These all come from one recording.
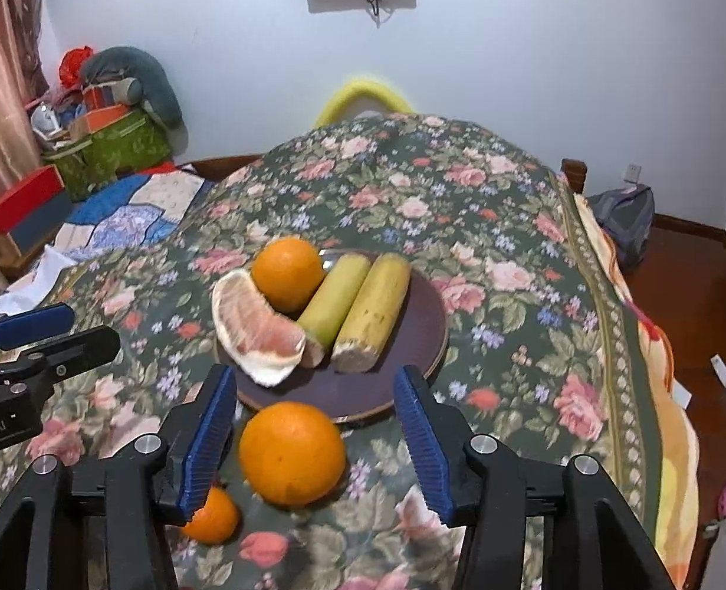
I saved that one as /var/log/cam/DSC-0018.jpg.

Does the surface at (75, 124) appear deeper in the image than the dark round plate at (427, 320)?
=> Yes
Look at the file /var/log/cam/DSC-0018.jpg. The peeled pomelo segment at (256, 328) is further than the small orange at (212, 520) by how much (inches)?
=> 4.2
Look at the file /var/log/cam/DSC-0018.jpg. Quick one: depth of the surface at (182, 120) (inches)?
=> 57.2
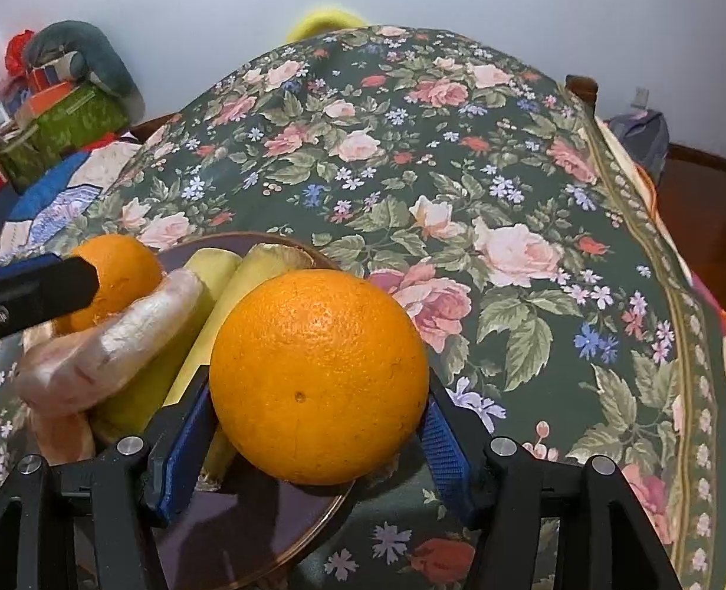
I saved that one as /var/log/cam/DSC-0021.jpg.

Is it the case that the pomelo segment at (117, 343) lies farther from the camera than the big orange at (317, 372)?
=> Yes
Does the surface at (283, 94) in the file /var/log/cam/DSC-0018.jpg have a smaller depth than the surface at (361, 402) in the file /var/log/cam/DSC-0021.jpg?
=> No
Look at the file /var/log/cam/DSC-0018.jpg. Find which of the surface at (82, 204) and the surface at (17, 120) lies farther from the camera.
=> surface at (17, 120)
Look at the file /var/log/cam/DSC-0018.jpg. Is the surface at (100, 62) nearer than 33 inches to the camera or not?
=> No
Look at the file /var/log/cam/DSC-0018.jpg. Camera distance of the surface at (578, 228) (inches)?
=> 18.0
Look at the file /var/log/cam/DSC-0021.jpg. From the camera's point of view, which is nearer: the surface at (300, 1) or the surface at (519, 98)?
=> surface at (519, 98)
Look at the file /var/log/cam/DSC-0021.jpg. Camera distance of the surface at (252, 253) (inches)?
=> 6.2
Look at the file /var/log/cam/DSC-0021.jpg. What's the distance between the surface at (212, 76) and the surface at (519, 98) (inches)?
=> 52.2
